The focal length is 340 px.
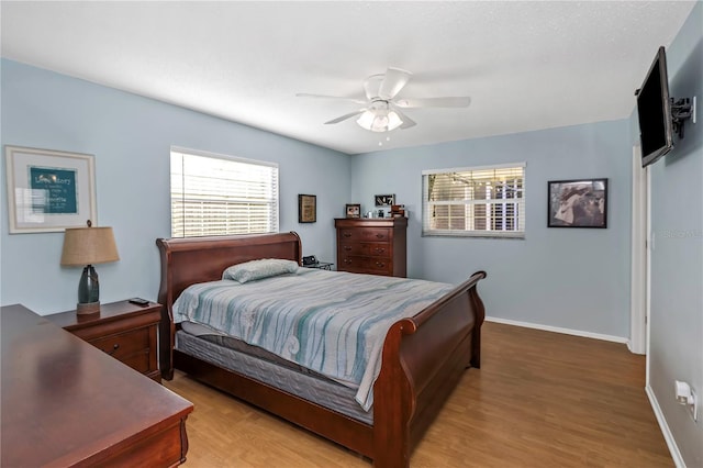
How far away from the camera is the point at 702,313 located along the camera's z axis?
1.60 m

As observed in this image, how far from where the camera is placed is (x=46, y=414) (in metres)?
0.92

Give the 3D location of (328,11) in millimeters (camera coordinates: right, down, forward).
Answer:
(-118, -1168, 1811)

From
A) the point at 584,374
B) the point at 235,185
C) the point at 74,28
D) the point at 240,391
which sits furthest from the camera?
the point at 235,185

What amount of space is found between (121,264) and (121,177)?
734 mm

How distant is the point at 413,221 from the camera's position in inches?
206

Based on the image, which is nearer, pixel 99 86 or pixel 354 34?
pixel 354 34

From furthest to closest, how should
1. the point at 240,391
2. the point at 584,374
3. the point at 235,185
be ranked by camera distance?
the point at 235,185 > the point at 584,374 > the point at 240,391

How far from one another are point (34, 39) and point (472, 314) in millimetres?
3774

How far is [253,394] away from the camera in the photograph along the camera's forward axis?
2459 mm

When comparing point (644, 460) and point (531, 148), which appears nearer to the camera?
point (644, 460)

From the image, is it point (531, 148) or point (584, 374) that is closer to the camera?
point (584, 374)

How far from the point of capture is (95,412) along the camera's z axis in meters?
0.93

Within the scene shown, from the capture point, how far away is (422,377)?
2021mm

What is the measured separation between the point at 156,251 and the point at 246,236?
95 centimetres

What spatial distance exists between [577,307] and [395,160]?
3.10 m

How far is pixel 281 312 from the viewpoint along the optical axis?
2363mm

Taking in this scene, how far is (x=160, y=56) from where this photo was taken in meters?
2.30

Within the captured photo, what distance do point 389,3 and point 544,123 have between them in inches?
118

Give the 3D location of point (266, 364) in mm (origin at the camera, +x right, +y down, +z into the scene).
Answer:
(-588, 900, 2383)

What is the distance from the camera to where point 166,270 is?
305 centimetres

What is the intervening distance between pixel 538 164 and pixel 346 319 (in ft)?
11.4

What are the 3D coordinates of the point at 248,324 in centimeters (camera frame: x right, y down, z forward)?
(-74, 65, 247)
